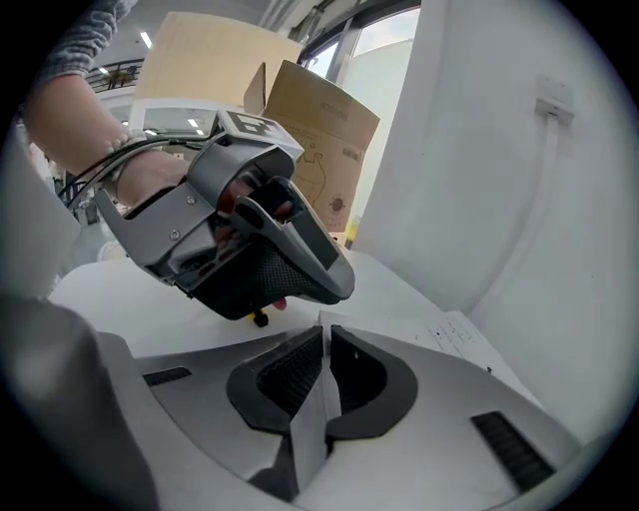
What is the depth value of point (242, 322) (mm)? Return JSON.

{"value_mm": 132}

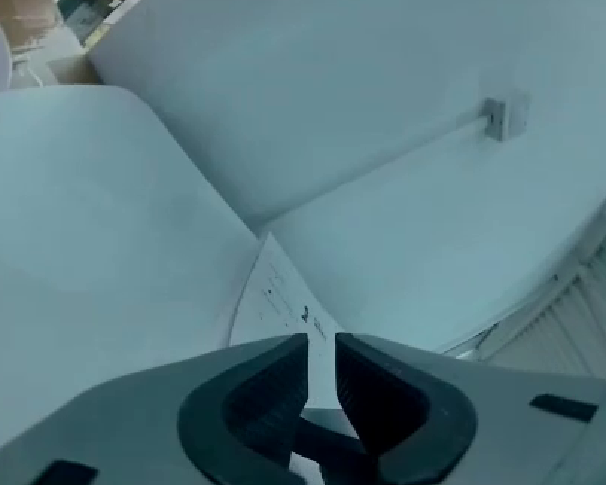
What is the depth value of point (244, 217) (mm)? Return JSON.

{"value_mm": 382}

